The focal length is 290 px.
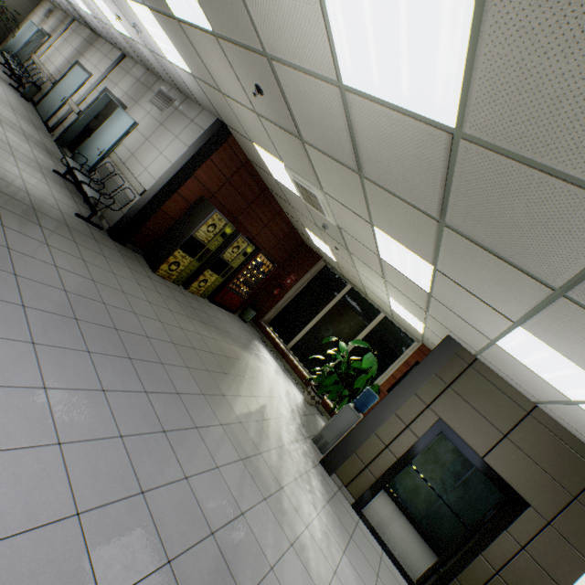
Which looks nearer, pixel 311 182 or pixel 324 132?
pixel 324 132

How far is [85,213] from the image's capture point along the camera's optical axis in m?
5.95

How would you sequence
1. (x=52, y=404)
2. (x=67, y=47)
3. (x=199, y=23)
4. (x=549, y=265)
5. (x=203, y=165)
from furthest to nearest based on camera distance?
(x=67, y=47) → (x=203, y=165) → (x=199, y=23) → (x=52, y=404) → (x=549, y=265)

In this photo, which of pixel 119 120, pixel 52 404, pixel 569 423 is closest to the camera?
pixel 52 404

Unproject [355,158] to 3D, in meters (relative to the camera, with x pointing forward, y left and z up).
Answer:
(2.94, -0.63, 1.34)

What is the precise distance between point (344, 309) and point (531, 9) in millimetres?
8257

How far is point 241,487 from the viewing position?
10.4 ft

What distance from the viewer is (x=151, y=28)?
15.8 ft

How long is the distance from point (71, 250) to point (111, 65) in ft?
26.4

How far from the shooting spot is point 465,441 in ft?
15.4

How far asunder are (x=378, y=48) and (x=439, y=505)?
327 inches

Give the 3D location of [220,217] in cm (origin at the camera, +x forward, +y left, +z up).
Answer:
(644, 158, 166)

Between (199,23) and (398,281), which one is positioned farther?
(398,281)

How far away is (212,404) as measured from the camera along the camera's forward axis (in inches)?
159

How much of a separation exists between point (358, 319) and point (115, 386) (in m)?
7.06

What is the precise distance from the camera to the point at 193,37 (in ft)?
12.3

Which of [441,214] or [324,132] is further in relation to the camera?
[324,132]

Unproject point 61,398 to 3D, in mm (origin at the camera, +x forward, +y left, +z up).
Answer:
(2342, 1848, -853)

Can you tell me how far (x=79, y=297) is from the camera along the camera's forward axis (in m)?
3.57

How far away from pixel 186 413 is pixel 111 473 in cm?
125

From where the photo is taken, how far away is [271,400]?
5836 millimetres

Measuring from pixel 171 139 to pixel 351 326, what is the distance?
6728 mm

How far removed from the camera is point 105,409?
2596 millimetres
